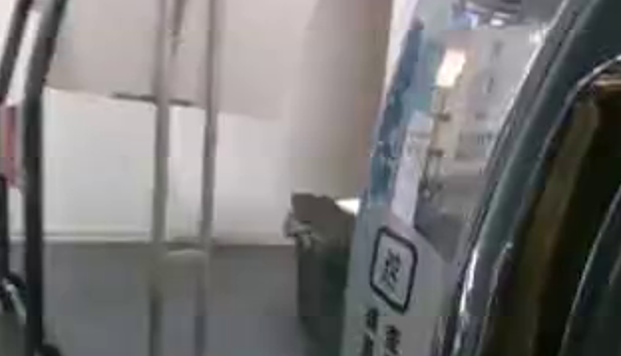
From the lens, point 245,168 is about 3.05 meters away.
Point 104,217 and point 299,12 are 1.70 meters apart.
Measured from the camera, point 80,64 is 1.27 meters away.
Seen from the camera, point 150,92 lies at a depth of 1.38 meters.
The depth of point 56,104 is 2.75 meters.
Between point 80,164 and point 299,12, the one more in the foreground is point 299,12.
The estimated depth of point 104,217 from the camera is 2.92 meters.
